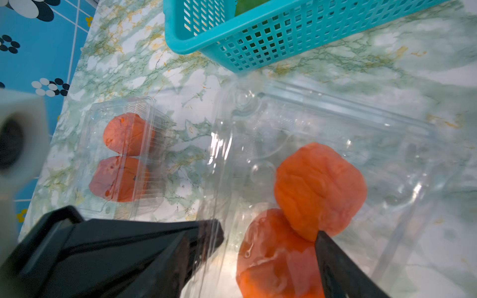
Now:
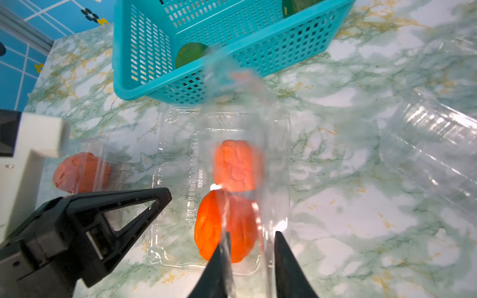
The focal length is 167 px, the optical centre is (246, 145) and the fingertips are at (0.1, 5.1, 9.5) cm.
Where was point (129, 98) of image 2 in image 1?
[183, 51]
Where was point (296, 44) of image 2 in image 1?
out of view
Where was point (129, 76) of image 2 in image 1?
[182, 24]
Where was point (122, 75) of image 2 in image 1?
[175, 22]
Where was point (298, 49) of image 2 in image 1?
out of view
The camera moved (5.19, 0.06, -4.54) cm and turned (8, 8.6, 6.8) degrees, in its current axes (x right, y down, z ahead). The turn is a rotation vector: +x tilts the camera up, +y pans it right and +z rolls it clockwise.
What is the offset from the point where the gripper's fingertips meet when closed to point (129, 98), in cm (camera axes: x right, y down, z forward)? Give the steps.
Match in image 1: (183, 51)
Lens distortion: small
Corrected for the turn = (183, 51) rotated by (-8, -8.6, -6.8) degrees = (148, 83)
Shift in x = 148 − 129 = 19 px
Pixels from centre = 148 − 246 = -98 px
Depth = (focal length × move right − pixels from centre × move ahead) / shift = (167 × 5.19 − (-98) × (-4.54)) / 19 = (866.73 − 444.92) / 19 = 421.81 / 19 = 22.2 cm
Right of the camera ≈ -15.7 cm
Down from the camera ≈ -5.9 cm
Offset = (right, down, depth) − fingertips = (-15.7, -5.9, 22.2) − (0.1, 5.1, 9.5) = (-15.8, -11.0, 12.7) cm
Between the fingers? no
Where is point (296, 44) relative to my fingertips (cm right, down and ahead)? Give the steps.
Match in image 1: out of view, so can't triangulate
Depth by eye ≈ 24.1 cm
Right of the camera ≈ 7.1 cm
Down from the camera ≈ -13.6 cm
Offset = (right, down, depth) − fingertips = (7.1, -13.6, 24.1) − (0.1, 5.1, 9.5) = (7.0, -18.7, 14.6) cm
Between the fingers? no
